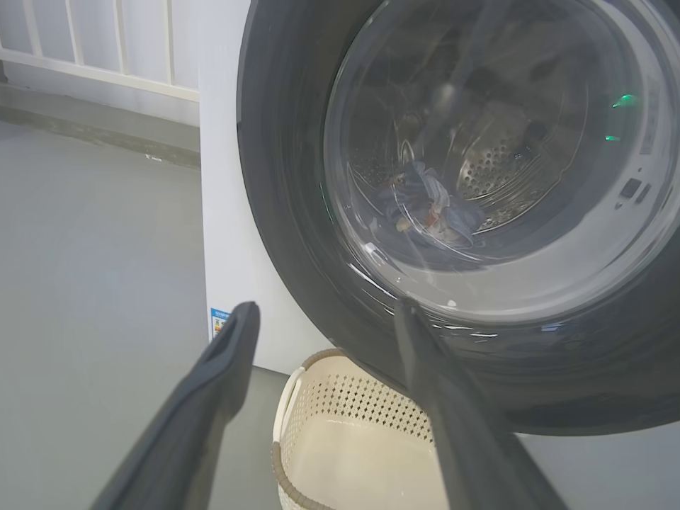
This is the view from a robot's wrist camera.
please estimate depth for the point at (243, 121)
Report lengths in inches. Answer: 13 inches.
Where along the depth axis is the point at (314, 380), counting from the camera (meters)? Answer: 0.51 meters.
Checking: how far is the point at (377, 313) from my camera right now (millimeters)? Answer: 415 millimeters.
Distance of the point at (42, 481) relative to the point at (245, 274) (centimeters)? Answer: 34 centimeters.
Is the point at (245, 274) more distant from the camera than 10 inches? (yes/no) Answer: Yes.
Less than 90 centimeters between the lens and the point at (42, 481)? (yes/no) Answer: Yes.
